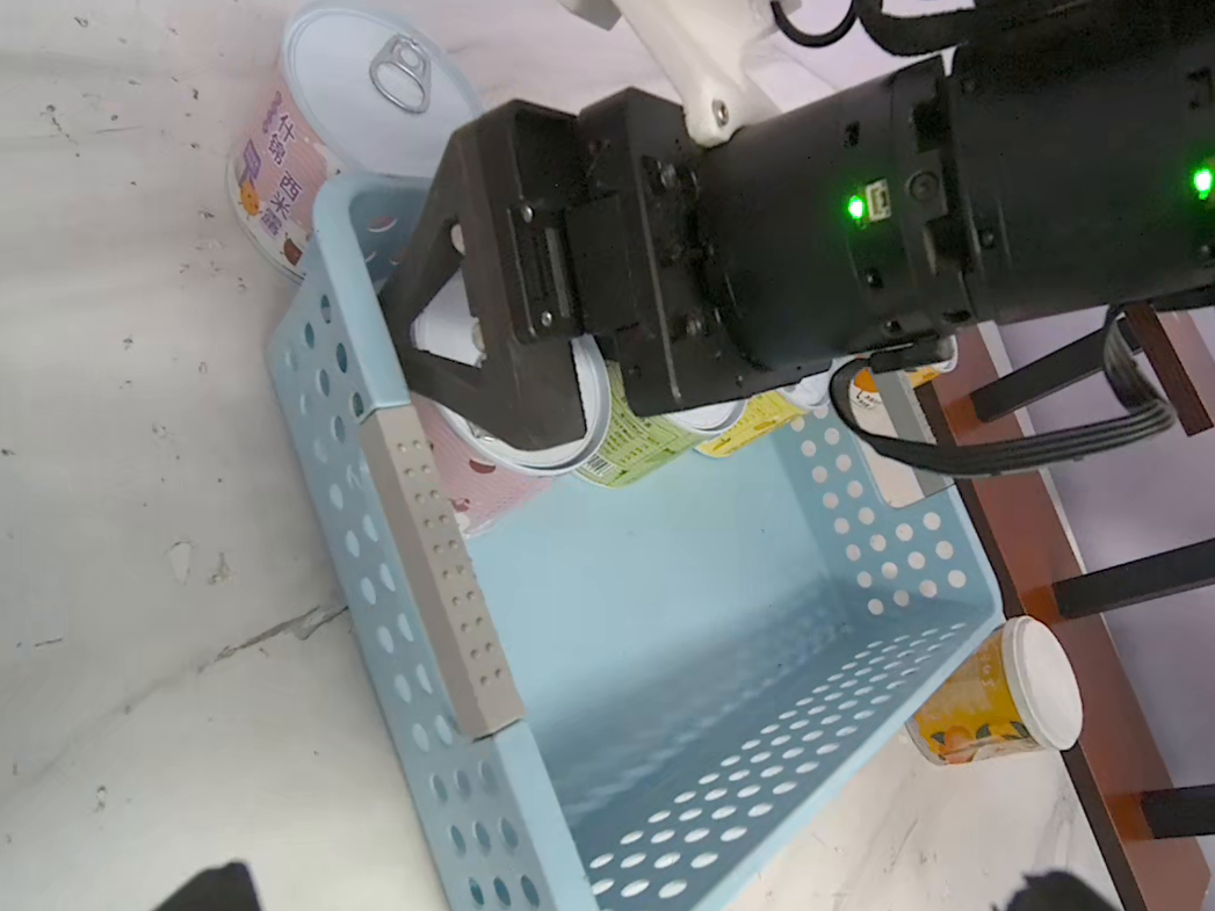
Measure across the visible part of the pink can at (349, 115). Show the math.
Actual size ≈ 9.2 cm
Edges: (256, 245), (413, 27)
Size in the image = √((413 − 256)² + (245 − 27)²) = 269 px
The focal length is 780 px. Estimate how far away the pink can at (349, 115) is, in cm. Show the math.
Distance from the camera = focal length × actual size ÷ size in the image = 780 × 9.2 ÷ 269 = 26.7 cm
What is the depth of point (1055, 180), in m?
0.142
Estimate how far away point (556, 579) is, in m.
0.315
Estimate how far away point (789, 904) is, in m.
0.341
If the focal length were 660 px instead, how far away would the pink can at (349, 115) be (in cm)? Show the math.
Distance from the camera = focal length × actual size ÷ size in the image = 660 × 9.2 ÷ 269 = 22.6 cm
